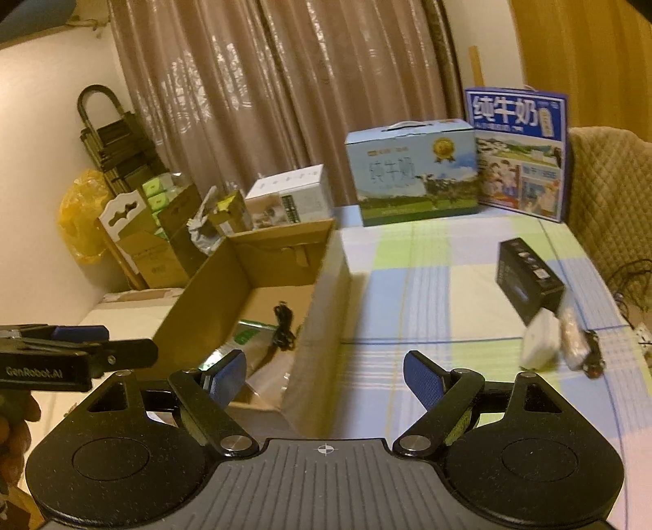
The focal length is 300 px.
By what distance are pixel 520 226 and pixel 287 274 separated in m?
0.50

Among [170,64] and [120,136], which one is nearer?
[170,64]

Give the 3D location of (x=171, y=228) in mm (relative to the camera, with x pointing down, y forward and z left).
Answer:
(-226, 1160, 651)

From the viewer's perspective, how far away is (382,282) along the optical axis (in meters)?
0.53

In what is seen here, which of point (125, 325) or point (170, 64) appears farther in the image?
point (170, 64)

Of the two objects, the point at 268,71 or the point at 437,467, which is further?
the point at 268,71

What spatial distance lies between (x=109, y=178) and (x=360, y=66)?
149.7 centimetres

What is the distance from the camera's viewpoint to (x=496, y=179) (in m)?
0.58

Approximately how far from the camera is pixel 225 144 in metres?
1.57

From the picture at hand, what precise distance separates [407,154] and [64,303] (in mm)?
1726

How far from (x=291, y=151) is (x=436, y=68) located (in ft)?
2.84

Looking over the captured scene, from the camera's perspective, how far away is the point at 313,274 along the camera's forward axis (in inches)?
21.92

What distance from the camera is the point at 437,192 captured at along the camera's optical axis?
0.61m

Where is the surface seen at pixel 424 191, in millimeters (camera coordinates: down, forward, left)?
(-196, 611, -213)

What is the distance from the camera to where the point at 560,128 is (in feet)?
1.30

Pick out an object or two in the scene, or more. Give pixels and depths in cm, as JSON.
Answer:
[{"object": "small packet", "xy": [573, 343], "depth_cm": 28.0}, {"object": "black box", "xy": [530, 281], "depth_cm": 33.5}, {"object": "white charger", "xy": [540, 341], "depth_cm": 28.9}]

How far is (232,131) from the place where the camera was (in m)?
1.54

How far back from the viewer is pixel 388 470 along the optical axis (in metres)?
0.05
